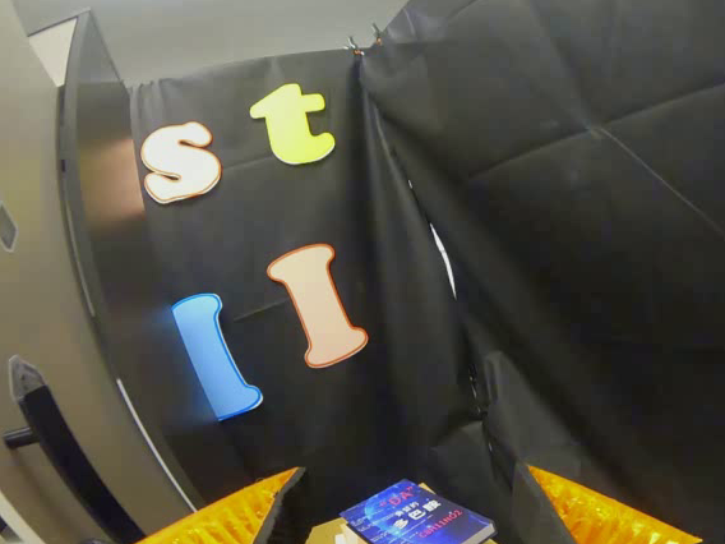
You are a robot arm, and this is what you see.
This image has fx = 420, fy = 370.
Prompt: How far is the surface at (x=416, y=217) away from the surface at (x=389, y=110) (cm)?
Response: 33.2 centimetres

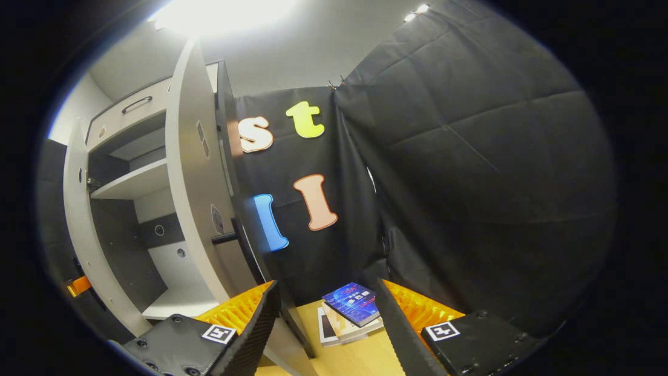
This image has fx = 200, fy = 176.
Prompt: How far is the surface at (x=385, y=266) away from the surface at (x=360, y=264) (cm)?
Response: 14.9 centimetres

